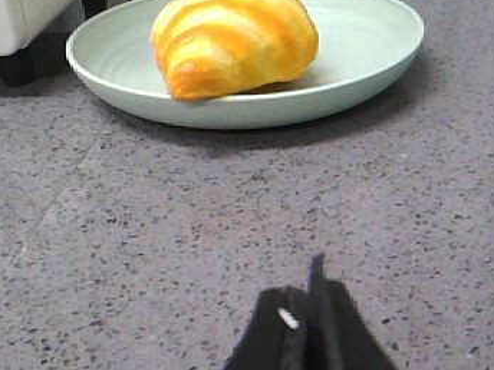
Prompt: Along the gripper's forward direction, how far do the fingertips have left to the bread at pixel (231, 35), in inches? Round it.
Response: Close to 8 inches.

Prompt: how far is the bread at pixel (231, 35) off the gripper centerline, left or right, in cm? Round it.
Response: My estimate is 3 centimeters to the left.

